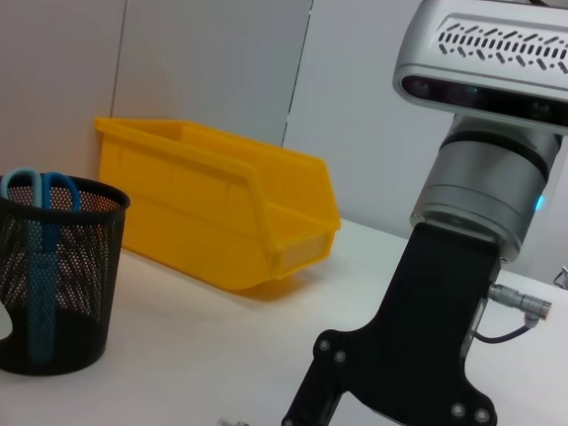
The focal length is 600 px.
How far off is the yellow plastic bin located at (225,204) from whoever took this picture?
Maybe 51.6cm.
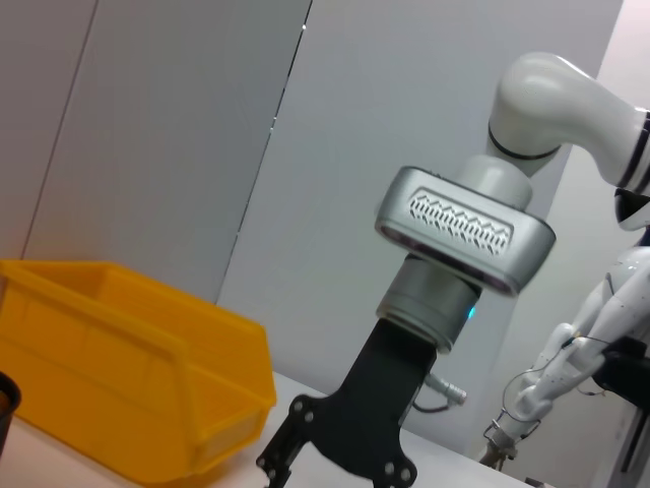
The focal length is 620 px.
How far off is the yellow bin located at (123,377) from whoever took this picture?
Maybe 46.6cm.
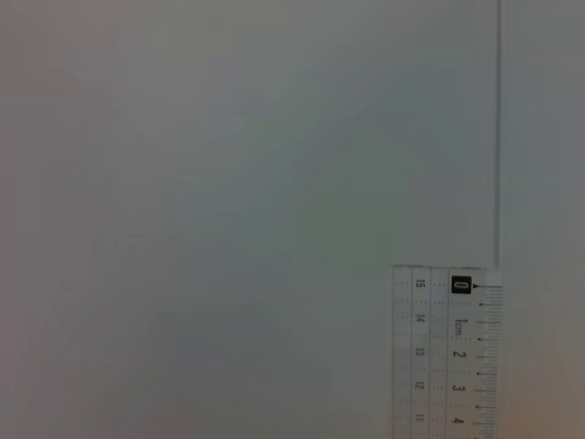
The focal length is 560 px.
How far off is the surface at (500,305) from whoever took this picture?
Maybe 41.4cm.
